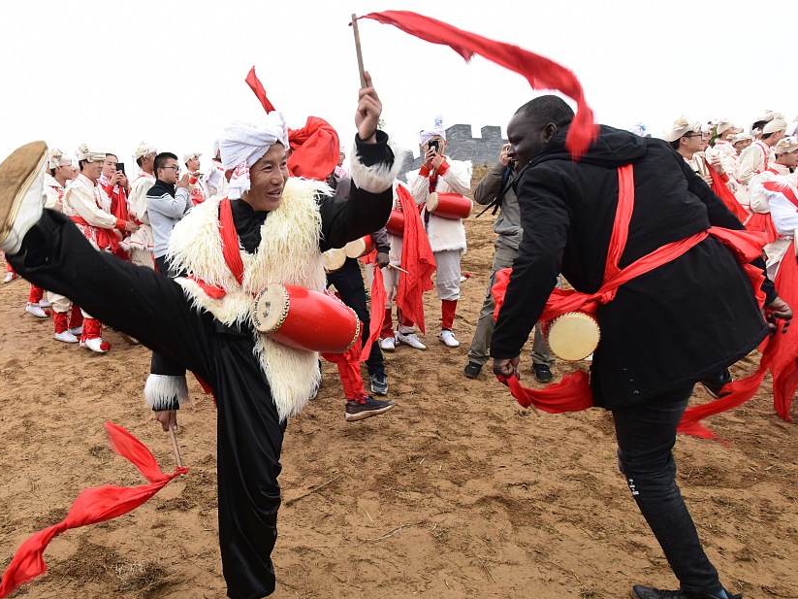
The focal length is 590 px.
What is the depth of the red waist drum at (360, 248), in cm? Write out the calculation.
Edge pixels: (345, 254), (374, 241)
Actual span ≈ 24.6 cm
Span in the image = √((374 - 345)² + (254 - 241)²) = 32 px
Depth = focal length × actual span / span in the image = 590 × 24.6 / 32 = 453.6 cm
